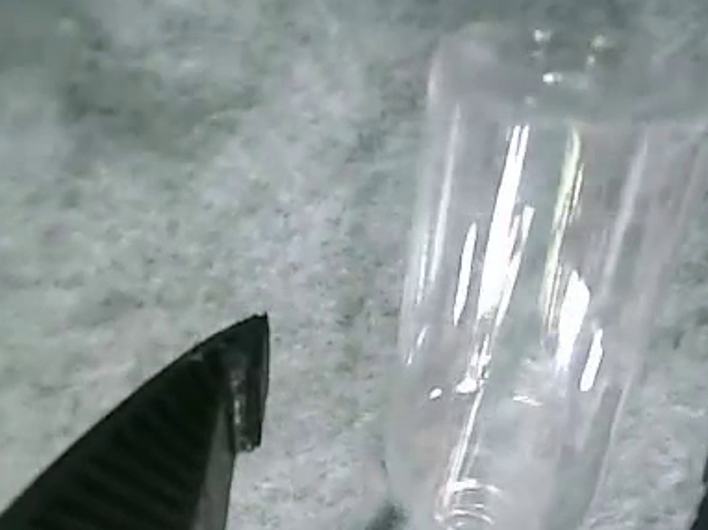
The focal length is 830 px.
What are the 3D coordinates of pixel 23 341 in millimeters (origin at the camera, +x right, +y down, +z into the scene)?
(-61, 14, 158)

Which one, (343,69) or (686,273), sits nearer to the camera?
(343,69)

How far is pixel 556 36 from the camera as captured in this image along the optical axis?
0.482 feet

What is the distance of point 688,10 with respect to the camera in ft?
0.49

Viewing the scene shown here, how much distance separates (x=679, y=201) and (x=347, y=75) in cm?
7.5

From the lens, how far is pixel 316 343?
0.566 ft

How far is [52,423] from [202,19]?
0.285 ft

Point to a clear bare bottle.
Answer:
(536, 308)

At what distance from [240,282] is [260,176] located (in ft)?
0.07

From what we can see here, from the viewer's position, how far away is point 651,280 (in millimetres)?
179

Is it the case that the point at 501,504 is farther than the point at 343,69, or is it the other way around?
the point at 501,504

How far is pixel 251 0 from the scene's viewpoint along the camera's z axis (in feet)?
0.44

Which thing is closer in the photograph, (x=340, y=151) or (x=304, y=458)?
(x=340, y=151)

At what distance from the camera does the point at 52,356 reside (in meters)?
0.16

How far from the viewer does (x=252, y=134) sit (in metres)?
0.15

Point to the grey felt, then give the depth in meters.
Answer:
(37, 49), 0.131 meters

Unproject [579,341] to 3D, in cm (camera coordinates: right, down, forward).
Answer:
(4.9, 1.7, 18.4)

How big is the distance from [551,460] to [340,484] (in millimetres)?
51

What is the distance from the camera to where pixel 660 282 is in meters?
0.18
